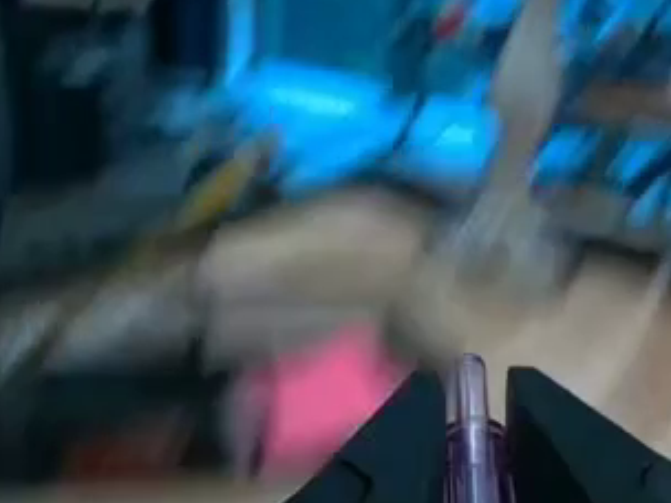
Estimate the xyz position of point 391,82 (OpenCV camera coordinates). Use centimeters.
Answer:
(35.7, -103.2, 441.4)

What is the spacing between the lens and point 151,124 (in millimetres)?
3873

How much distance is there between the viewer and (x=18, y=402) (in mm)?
299

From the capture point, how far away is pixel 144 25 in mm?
3560

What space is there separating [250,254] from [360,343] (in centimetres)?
18.8

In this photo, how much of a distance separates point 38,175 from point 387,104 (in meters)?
2.175

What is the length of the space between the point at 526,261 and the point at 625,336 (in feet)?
0.283

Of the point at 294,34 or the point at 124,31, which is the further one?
the point at 294,34

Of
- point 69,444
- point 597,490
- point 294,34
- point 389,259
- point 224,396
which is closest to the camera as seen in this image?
point 597,490

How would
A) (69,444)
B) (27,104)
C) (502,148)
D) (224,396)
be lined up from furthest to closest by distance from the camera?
1. (27,104)
2. (502,148)
3. (224,396)
4. (69,444)

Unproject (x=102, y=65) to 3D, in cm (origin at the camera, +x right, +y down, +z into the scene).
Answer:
(-101.7, -82.3, 332.4)

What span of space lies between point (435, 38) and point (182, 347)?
413.8cm

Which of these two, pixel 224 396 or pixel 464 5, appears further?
pixel 464 5

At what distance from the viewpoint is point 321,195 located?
0.698 meters

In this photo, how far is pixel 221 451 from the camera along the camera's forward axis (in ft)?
0.995

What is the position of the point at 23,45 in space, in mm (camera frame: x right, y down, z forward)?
(-1202, -800, 2952)

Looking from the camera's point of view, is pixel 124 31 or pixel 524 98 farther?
pixel 124 31

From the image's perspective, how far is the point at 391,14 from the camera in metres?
4.312

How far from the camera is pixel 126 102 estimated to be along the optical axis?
141.23 inches

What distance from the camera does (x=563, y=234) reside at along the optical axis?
0.546 m

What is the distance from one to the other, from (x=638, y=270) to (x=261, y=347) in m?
0.357

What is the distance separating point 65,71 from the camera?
10.291 ft

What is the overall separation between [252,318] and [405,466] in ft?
1.048
